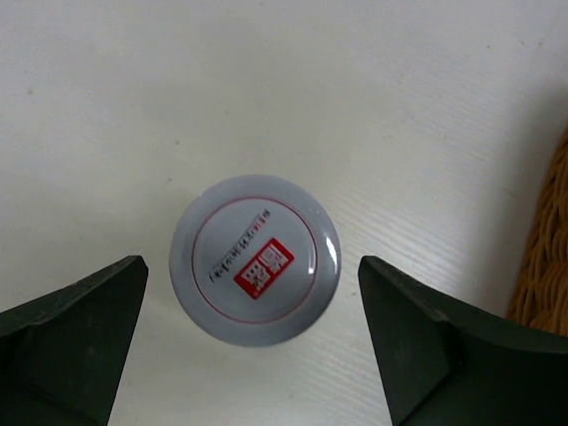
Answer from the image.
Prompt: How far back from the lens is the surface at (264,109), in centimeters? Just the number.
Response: 24.3

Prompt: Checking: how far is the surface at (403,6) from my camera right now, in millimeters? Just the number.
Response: 258

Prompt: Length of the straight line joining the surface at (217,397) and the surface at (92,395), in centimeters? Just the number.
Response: 13.1

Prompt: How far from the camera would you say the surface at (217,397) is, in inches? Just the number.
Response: 8.6

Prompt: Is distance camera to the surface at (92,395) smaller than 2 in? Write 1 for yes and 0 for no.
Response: 0

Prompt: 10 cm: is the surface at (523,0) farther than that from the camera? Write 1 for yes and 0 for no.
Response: 1

